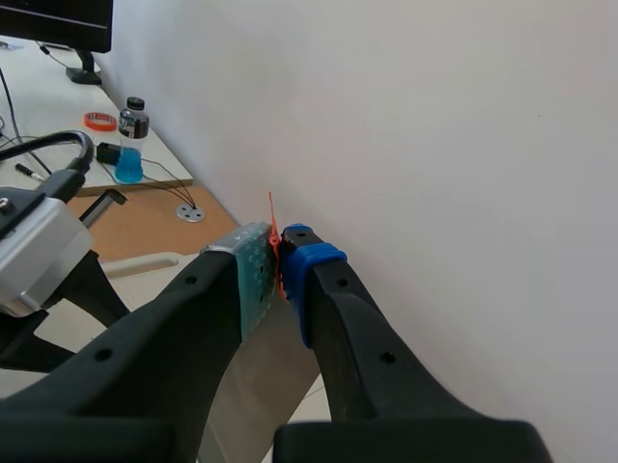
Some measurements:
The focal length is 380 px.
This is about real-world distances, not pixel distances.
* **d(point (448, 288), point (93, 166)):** 938 millimeters.
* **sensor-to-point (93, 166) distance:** 1004 millimeters.
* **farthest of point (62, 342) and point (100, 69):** Point (100, 69).
